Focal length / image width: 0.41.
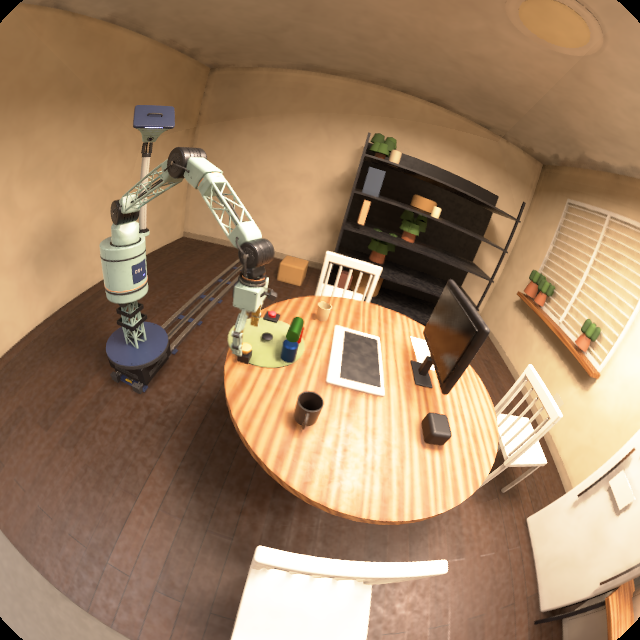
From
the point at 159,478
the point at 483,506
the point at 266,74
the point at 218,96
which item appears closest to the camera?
the point at 159,478

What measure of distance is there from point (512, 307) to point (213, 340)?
13.088 feet

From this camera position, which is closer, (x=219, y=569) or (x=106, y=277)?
(x=219, y=569)

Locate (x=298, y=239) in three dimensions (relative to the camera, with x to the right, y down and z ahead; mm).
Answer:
(-331, -1239, 3917)

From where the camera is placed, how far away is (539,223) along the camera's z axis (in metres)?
2.76

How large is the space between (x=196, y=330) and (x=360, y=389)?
174.8 cm

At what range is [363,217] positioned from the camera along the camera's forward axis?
275.5 cm

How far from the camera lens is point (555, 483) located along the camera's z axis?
144.4 cm

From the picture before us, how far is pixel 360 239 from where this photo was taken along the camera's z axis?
3.60 metres

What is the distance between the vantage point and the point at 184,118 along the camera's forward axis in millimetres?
2703

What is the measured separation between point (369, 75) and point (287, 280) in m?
3.02

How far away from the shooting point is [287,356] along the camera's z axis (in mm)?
1082

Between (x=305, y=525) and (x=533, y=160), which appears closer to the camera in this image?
(x=305, y=525)

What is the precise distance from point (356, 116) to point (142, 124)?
3023 mm

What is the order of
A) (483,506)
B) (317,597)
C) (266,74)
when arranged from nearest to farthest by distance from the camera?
(317,597)
(483,506)
(266,74)

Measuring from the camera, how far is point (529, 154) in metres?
2.56

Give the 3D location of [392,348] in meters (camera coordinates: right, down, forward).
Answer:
(0.395, 0.155, 1.393)

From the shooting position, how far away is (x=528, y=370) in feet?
4.11

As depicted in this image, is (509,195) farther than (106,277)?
Yes

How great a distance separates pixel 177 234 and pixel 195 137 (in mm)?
1677

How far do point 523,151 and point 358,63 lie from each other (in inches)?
108.64

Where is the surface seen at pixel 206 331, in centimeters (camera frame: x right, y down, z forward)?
(-103.3, 10.5, 224.4)

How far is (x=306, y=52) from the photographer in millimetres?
1926
